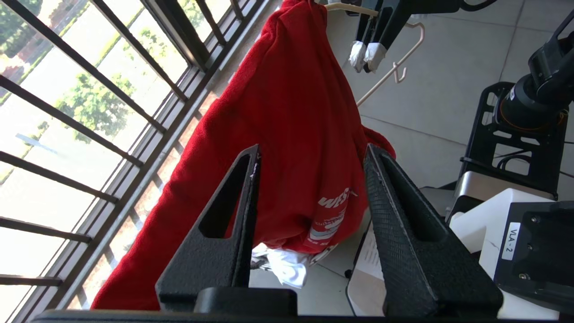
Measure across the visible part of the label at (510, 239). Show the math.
Physical span ≈ 4.0 cm
Edges: (506, 259), (515, 222)
Apparent span = √((515 − 506)² + (259 − 222)²) = 38 px
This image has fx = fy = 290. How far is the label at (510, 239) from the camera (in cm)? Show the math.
Depth = focal length × physical span / apparent span = 290 × 4.0 / 38 = 30.5 cm
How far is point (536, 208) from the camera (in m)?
0.287
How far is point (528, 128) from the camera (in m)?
0.542
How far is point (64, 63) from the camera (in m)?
0.655
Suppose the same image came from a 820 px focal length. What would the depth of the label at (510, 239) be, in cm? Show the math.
Depth = focal length × physical span / apparent span = 820 × 4.0 / 38 = 86.3 cm
